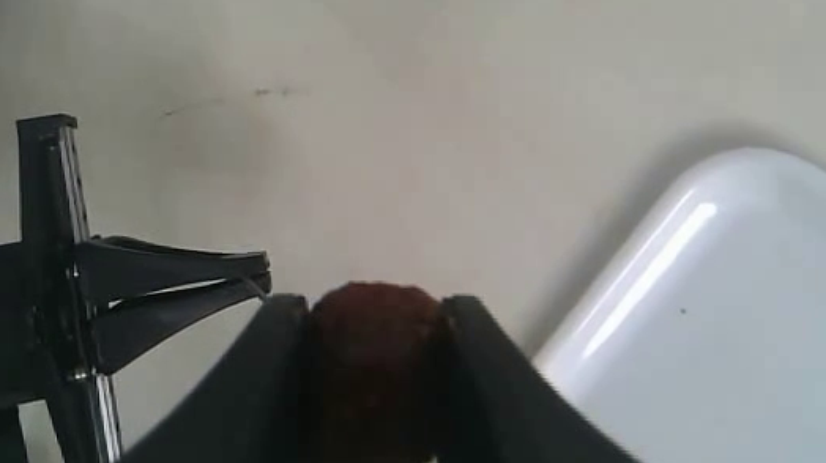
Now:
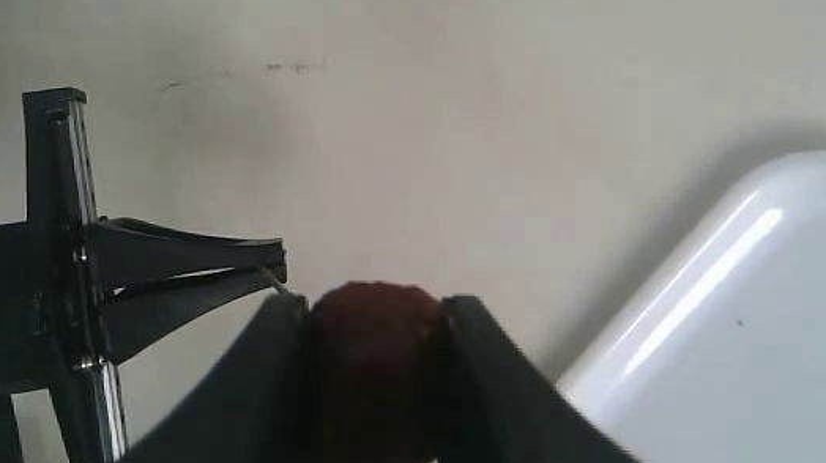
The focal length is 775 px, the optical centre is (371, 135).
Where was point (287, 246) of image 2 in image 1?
[270, 258]
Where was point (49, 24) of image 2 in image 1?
[52, 60]
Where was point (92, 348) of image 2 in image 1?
[85, 360]
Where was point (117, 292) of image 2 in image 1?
[112, 305]
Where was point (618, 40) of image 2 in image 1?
[571, 53]
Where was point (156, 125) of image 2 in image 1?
[153, 152]
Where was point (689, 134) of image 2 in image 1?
[636, 138]
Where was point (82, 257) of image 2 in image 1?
[75, 274]
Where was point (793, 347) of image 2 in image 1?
[731, 330]
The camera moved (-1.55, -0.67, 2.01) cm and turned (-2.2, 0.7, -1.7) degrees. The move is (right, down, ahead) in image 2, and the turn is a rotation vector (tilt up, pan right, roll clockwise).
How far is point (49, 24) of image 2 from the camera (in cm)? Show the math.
In image 1: (52, 60)
Lens distortion: small
Without the rotation = (52, 60) rotated by (2.2, -0.7, 1.7) degrees = (42, 20)
Shift in x = 42 - 49 = -7 px, too small to triangulate
Depth by eye ≈ 74.5 cm
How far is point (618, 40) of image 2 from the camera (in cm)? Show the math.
In image 1: (571, 53)
Lens distortion: small
Without the rotation = (571, 53) rotated by (2.2, -0.7, 1.7) degrees = (565, 29)
Shift in x = 565 - 618 = -53 px
Pixels from centre = 565 - 371 = 194 px
Depth = (focal length × move right - pixels from centre × move ahead) / shift = (775 × (-1.55) - 194 × 2.01) / (-53) = (-1201.25 - 389.94) / (-53) = -1591.19 / (-53) = 30.0 cm
